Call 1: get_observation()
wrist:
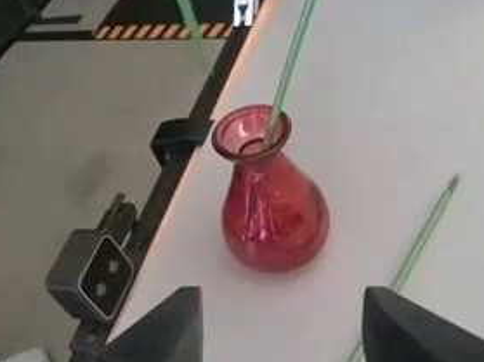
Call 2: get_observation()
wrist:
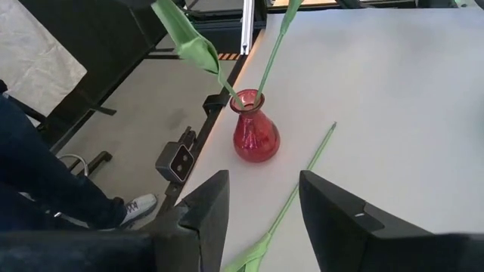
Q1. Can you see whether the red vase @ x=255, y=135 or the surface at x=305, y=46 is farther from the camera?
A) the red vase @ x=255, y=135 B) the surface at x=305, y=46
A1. B

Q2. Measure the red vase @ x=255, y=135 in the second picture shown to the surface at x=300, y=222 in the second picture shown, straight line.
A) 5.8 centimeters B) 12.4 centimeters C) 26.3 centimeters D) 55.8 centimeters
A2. B

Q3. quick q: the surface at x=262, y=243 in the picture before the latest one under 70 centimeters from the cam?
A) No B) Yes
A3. B

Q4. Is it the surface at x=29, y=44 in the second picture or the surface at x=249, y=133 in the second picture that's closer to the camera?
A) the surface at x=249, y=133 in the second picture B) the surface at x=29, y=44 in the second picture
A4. A

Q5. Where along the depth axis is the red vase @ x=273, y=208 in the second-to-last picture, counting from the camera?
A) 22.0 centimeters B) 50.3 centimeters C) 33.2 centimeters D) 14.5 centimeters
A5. C

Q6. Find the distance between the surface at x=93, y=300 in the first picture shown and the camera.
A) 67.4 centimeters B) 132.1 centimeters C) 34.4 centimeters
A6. C

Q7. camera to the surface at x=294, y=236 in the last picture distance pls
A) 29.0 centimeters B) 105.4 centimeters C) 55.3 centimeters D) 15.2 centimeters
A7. A

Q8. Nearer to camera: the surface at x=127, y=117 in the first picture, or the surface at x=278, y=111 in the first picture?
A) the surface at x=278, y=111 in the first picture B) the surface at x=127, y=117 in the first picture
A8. A

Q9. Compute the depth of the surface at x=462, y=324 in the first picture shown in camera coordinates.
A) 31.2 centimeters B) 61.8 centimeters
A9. A

